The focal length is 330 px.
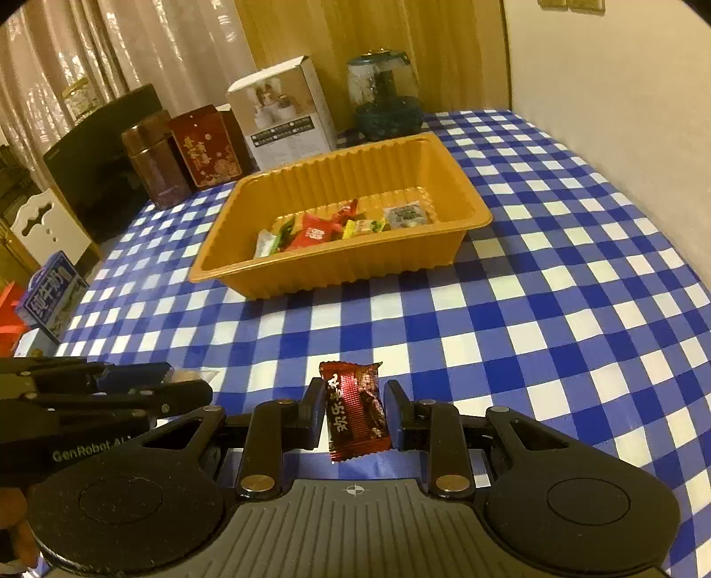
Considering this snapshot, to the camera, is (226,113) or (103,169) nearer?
(226,113)

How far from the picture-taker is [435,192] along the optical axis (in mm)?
366

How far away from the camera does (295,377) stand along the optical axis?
262 millimetres

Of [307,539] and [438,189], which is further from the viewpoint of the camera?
[438,189]

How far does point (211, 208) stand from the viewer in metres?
0.527

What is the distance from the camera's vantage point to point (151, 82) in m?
1.069

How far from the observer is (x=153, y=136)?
19.12 inches

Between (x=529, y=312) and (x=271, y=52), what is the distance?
0.620 metres

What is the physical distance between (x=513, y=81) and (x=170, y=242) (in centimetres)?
73.7

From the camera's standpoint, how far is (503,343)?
238 mm

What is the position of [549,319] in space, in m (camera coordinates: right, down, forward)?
(0.159, 0.010, 0.240)

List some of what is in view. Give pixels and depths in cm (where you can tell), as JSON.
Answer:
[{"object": "dark red candy packet", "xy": [356, 409], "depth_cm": 13.4}, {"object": "milk carton", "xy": [53, 294]}, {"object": "orange plastic tray", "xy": [462, 187], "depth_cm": 27.9}]

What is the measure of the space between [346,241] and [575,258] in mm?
225

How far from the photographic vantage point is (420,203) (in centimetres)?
38.4

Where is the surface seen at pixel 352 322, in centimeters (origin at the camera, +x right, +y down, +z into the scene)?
(-0.3, 1.3, 28.8)

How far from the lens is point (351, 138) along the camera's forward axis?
23.12 inches

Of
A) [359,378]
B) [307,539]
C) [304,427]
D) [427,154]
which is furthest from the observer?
[427,154]

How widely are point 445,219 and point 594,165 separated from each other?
29.6 centimetres
